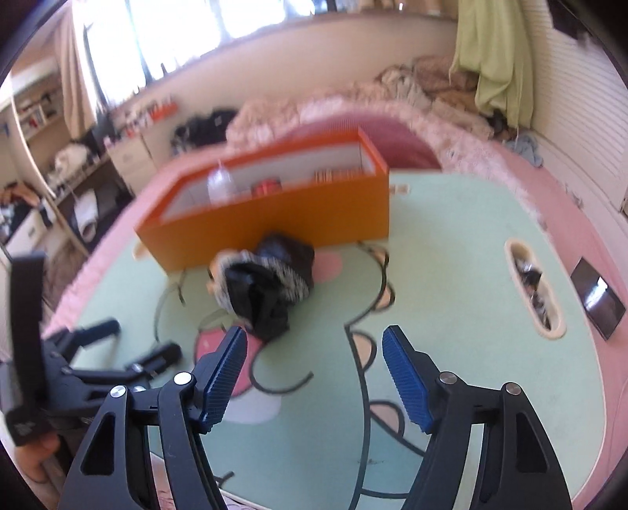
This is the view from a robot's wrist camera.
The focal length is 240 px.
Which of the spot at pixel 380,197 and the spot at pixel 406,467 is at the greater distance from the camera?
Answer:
the spot at pixel 380,197
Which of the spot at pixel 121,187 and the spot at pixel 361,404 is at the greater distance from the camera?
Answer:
the spot at pixel 121,187
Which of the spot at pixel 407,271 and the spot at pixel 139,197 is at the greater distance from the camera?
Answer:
the spot at pixel 139,197
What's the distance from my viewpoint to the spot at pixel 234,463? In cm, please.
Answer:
11.4 centimetres
